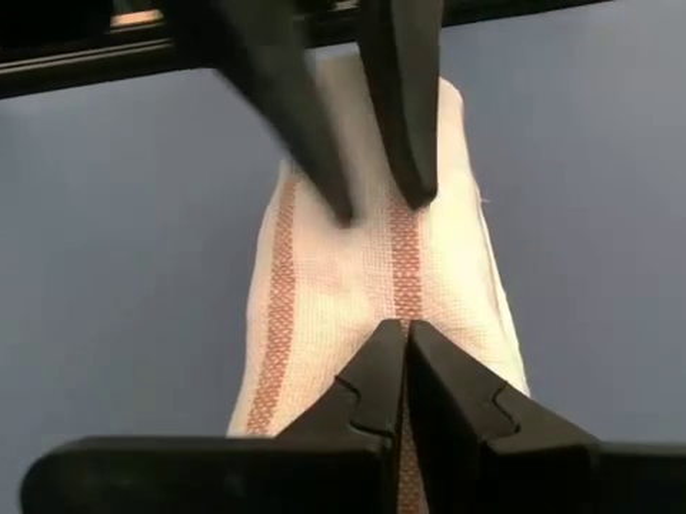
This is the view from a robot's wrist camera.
Input: Where along the depth axis is pixel [393, 243], counting from the camera in millimeters?
Output: Approximately 109 mm.
Input: Which is the far one, pixel [493, 94] or pixel [585, 290]?
Output: Pixel [493, 94].
Input: If I'm looking through this camera, how far away is pixel [620, 64] in millimeters?
Output: Approximately 201 mm.
Input: How far is pixel [356, 84] from me, looking through this camera in millimeters?
Output: Approximately 118 mm.
